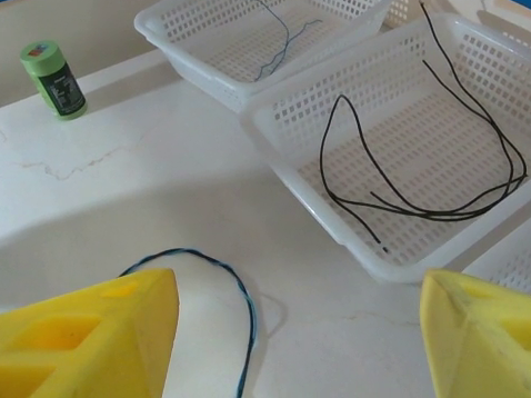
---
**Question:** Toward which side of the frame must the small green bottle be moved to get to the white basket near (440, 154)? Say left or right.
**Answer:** right

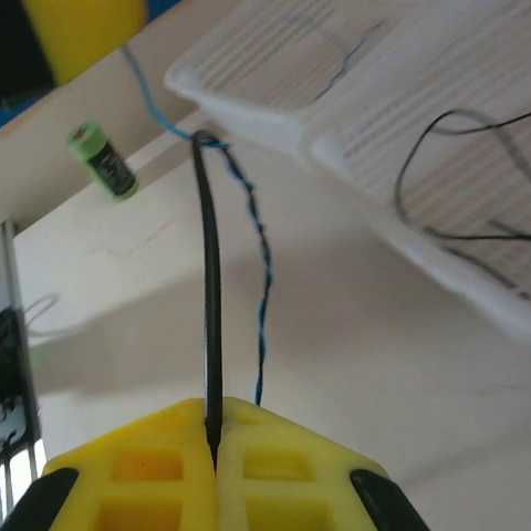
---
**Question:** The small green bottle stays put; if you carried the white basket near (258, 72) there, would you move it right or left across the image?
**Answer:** left

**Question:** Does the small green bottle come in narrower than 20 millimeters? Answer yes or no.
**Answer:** no

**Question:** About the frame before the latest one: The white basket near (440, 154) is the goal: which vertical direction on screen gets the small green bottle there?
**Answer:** down

